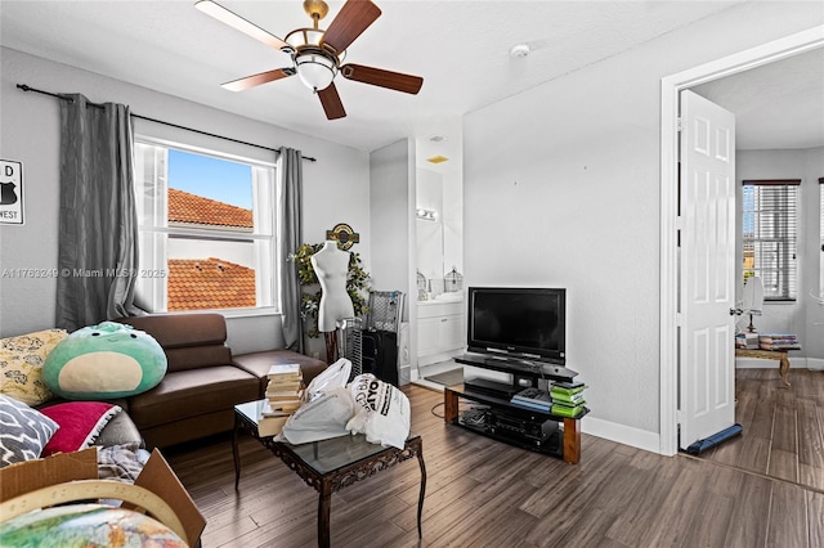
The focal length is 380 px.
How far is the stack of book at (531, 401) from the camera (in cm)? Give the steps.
Edge pixels: (513, 395), (552, 405)
Actual span ≈ 27.8 cm
Apparent span = √((552 - 513)² + (405 - 395)²) = 40 px
Distance = focal length · actual span / apparent span = 380 · 27.8 / 40 = 264.1 cm
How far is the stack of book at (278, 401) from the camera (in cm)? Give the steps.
Edge pixels: (289, 363), (274, 436)
Actual span ≈ 36.1 cm
Apparent span = √((289 - 274)² + (436 - 363)²) = 75 px
Distance = focal length · actual span / apparent span = 380 · 36.1 / 75 = 182.9 cm
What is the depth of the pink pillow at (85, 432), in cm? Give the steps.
Edge pixels: (43, 456), (121, 408)
Actual span ≈ 41.7 cm
Apparent span = √((121 - 43)² + (456 - 408)²) = 92 px
Distance = focal length · actual span / apparent span = 380 · 41.7 / 92 = 172.2 cm
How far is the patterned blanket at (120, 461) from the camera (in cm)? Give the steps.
Edge pixels: (97, 457), (149, 457)
Actual span ≈ 20.6 cm
Apparent span = 149 - 97 = 52 px
Distance = focal length · actual span / apparent span = 380 · 20.6 / 52 = 150.5 cm
